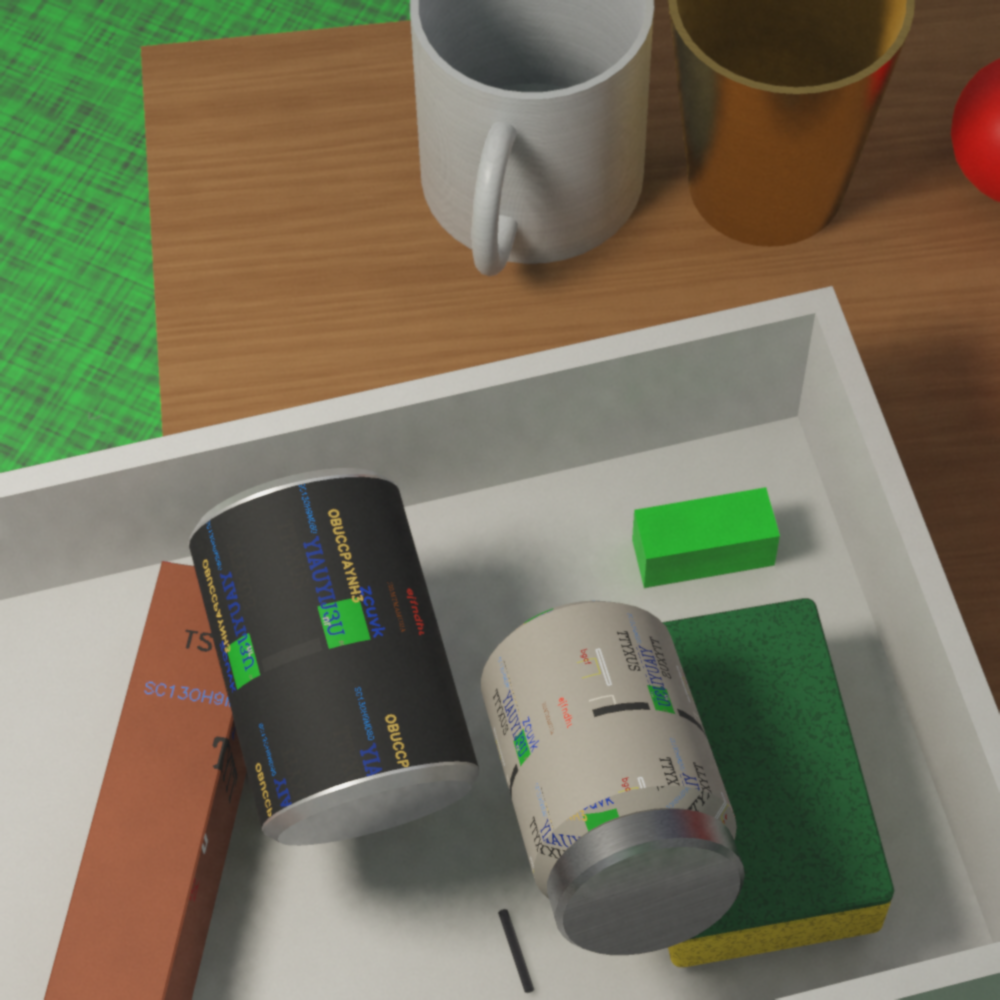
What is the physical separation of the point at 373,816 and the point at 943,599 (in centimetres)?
20.6

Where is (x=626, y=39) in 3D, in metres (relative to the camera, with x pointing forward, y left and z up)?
(1.001, -0.050, 0.182)

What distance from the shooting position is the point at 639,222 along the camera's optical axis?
1030 millimetres

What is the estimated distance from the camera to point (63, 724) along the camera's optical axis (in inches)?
36.23

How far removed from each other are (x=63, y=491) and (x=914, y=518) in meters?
0.297

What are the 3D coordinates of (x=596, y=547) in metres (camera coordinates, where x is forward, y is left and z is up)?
(0.953, -0.036, -0.018)

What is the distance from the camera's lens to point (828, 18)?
99.5 cm

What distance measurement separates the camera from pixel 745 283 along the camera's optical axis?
1015 mm

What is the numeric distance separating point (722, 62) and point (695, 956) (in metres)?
0.365

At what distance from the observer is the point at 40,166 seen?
41.25 inches

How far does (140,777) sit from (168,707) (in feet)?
0.089

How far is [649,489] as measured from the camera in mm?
965

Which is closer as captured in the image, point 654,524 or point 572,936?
point 572,936

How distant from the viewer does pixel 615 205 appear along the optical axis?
101.0 centimetres

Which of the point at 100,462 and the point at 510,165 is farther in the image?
the point at 510,165

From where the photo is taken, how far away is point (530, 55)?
3.426 ft
